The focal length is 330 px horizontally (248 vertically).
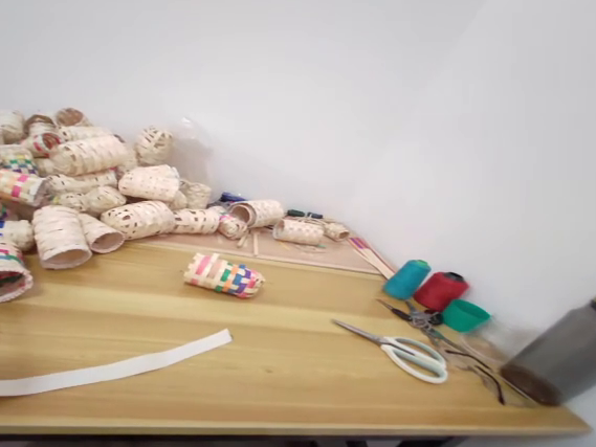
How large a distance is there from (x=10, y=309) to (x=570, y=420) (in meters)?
0.753

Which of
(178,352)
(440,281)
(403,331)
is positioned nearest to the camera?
(178,352)

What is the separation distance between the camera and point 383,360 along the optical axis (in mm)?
491

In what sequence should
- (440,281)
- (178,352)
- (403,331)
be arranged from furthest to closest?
(440,281) → (403,331) → (178,352)

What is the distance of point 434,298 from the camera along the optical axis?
711 mm

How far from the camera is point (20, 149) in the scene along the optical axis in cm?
48.3

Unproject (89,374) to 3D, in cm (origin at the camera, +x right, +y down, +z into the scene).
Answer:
(-19.8, 19.2, 28.2)

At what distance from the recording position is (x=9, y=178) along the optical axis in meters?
0.414

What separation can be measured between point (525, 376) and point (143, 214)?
2.195 ft

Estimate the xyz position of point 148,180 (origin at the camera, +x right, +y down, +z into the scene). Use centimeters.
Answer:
(-28.1, -10.8, 58.0)

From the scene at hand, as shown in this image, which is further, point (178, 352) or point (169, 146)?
point (169, 146)

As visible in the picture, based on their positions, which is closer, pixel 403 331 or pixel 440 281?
pixel 403 331

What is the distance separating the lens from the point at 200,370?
0.346 metres

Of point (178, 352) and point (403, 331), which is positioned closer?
point (178, 352)

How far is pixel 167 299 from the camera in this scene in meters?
0.451

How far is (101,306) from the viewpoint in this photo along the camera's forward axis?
15.36 inches

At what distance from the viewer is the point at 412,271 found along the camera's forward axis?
2.267 feet

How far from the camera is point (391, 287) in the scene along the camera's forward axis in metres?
0.724

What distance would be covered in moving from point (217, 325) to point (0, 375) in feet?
0.790

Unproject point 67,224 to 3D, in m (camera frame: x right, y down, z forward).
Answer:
(-0.327, 0.002, 0.416)

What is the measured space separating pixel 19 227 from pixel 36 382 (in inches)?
11.44

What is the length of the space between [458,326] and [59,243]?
2.245ft

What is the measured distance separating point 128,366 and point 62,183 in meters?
0.426
